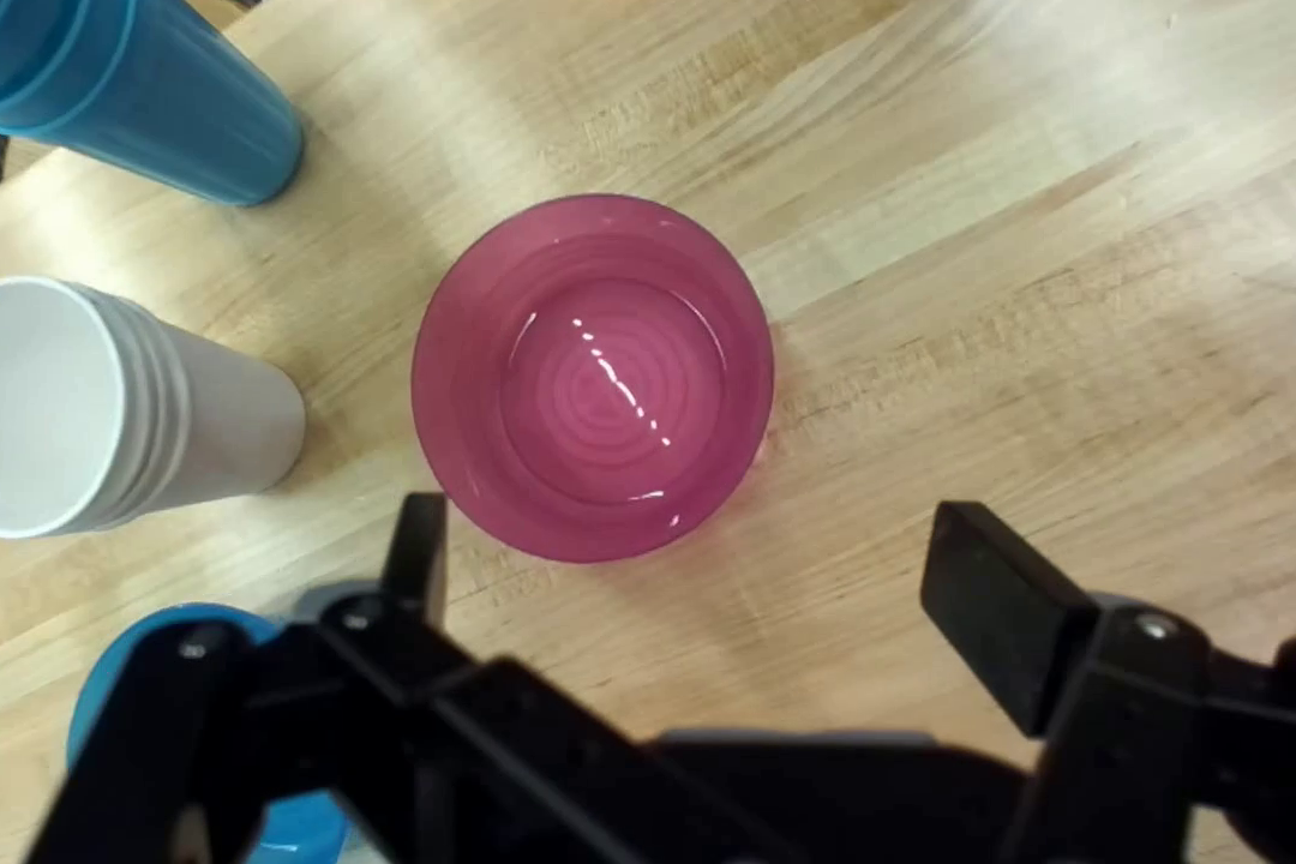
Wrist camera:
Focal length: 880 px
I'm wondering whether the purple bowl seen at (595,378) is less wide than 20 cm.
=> yes
